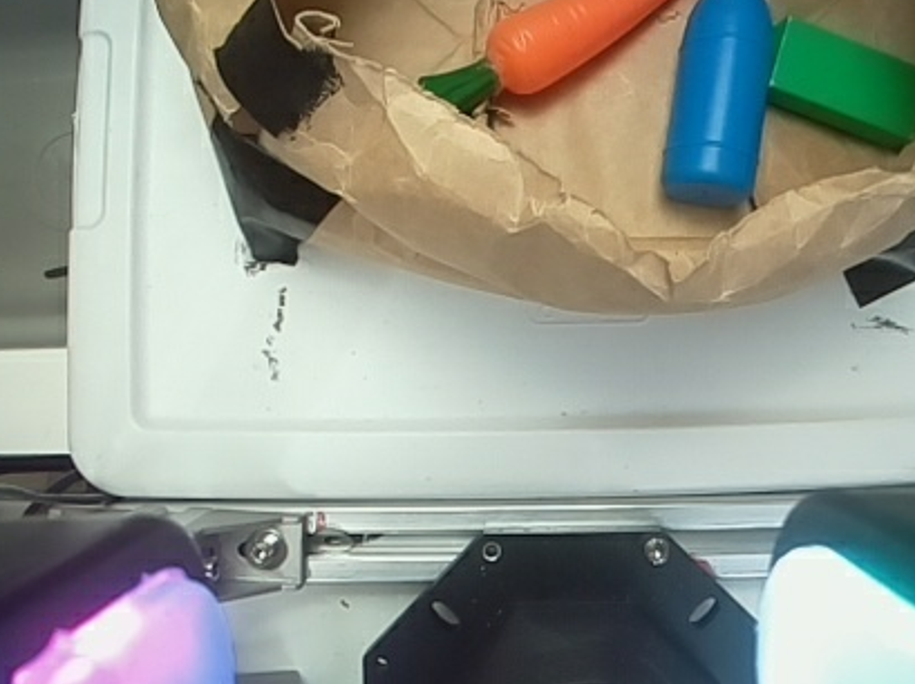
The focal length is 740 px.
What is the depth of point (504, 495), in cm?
28.7
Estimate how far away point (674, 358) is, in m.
0.288
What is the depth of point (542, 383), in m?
0.289
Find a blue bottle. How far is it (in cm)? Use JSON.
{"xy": [721, 65], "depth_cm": 25.8}
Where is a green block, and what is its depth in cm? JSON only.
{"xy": [849, 86], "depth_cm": 27.0}
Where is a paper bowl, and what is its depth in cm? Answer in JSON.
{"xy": [459, 191], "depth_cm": 17.0}
